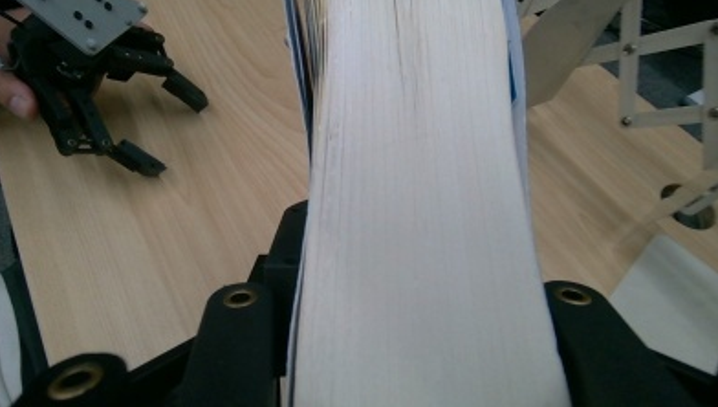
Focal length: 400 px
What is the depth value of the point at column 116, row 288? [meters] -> Close to 0.286 m.
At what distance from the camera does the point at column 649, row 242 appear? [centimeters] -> Close to 35.3 cm.
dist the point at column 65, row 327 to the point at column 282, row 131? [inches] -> ~9.0 in
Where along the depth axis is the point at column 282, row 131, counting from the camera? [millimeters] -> About 376 mm.
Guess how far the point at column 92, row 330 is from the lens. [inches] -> Depth: 10.6 in.
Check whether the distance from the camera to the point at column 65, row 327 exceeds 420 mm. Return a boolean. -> false
